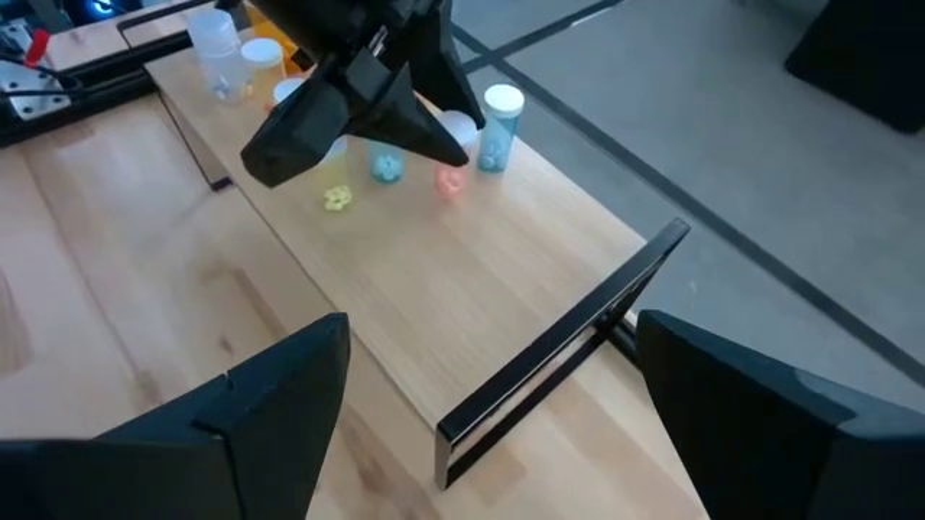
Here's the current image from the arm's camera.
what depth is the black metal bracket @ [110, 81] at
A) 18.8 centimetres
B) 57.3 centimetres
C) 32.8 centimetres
B) 57.3 centimetres
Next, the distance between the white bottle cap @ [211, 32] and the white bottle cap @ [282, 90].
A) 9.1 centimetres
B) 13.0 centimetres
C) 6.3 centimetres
A) 9.1 centimetres
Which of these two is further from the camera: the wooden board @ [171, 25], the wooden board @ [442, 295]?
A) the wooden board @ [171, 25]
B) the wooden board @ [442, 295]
A) the wooden board @ [171, 25]
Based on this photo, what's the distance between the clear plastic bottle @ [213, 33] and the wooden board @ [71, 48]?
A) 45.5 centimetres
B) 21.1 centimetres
A) 45.5 centimetres
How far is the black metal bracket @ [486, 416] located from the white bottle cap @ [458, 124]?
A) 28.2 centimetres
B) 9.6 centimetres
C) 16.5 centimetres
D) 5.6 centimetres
C) 16.5 centimetres
